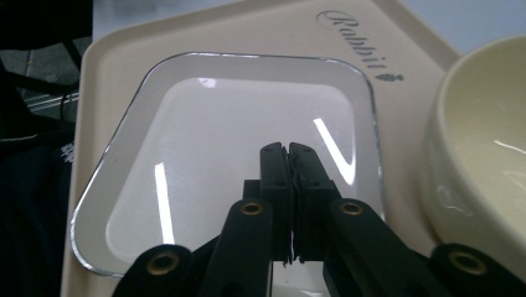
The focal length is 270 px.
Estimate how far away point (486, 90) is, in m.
0.135
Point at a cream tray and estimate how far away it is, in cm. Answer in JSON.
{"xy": [205, 37], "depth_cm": 23.7}
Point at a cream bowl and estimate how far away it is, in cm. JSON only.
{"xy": [484, 161], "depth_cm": 15.6}
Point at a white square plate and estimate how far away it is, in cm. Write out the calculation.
Location: (205, 142)
Edges: (92, 177), (374, 116)
Size in the image = √((374 - 92)² + (177 - 116)²) = 289 px
Real size ≈ 18.4 cm
Depth = focal length · real size / size in the image = 270 · 18.4 / 289 = 17.2 cm
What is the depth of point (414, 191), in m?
0.150
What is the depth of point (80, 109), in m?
0.183
